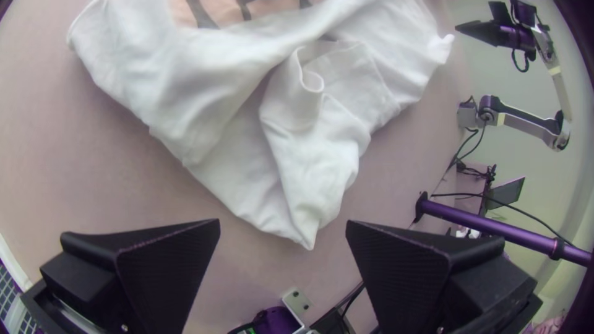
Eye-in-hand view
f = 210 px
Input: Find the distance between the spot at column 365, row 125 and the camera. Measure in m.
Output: 0.219 m
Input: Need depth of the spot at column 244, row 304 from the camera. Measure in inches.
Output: 8.5 in
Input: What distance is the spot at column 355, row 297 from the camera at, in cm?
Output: 29.9 cm
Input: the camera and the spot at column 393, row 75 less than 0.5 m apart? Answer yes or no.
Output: Yes
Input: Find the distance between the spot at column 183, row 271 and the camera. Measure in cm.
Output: 7.0 cm
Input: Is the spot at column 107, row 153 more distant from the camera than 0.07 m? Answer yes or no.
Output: Yes
